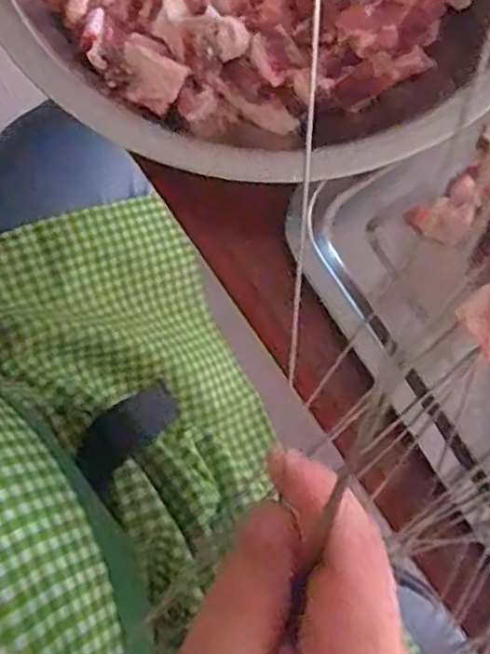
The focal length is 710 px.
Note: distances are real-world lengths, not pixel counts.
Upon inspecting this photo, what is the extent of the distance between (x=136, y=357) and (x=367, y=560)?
0.374 metres

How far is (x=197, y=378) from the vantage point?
631mm

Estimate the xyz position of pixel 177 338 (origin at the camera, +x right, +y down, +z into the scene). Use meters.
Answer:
(-0.060, 0.006, 0.639)

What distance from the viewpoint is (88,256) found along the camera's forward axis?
1.922 feet

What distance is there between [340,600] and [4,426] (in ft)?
0.694

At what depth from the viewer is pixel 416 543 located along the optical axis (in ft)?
1.136

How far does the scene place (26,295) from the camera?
0.550 metres

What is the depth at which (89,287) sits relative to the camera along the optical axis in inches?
23.08

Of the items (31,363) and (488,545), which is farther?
(31,363)

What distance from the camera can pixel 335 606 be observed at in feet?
0.779

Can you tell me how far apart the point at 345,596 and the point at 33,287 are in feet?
1.280

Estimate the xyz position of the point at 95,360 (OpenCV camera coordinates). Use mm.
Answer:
(-117, 22, 569)

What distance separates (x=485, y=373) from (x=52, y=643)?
0.254m

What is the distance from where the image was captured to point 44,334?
538 millimetres

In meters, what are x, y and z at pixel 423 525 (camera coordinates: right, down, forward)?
(0.083, 0.089, 0.346)

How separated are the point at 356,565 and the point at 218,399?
407 millimetres

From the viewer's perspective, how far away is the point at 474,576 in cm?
34.3

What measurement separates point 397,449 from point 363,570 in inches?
4.57

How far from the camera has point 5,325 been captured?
1.713 ft
